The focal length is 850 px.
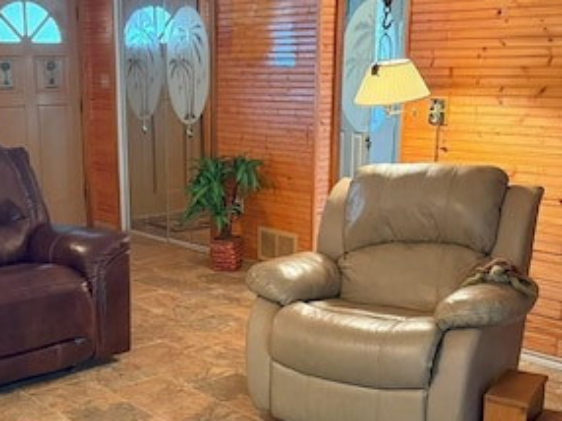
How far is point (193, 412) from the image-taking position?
139 inches

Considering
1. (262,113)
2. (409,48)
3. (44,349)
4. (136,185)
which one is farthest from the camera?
(136,185)

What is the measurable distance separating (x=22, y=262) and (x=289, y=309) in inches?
59.7

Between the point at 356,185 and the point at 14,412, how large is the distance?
1.79 meters

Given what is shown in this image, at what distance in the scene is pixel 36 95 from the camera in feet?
22.6

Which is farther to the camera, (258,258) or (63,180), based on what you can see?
(63,180)

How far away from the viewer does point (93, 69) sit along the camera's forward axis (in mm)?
7098

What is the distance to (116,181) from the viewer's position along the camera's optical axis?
7.07 metres

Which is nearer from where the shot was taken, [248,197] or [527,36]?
[527,36]

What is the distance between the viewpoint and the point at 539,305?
13.8ft

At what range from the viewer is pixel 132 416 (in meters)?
3.47

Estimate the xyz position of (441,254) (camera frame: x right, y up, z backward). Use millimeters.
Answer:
(650, -186, -3554)

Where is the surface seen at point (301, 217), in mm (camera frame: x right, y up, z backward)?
(127, -49, -5559)

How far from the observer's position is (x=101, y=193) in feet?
23.8

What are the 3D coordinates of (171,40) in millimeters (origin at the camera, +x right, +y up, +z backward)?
(-827, 1271, -6422)

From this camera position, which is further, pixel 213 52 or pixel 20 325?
pixel 213 52

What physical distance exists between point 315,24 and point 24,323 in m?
2.67

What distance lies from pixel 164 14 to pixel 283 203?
6.12 feet

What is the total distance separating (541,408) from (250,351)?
3.67 ft

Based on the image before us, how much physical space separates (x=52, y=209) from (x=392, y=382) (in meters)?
4.73

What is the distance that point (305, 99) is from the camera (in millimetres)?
5430

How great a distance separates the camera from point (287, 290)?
3416 millimetres

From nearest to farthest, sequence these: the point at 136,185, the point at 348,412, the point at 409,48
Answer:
the point at 348,412
the point at 409,48
the point at 136,185
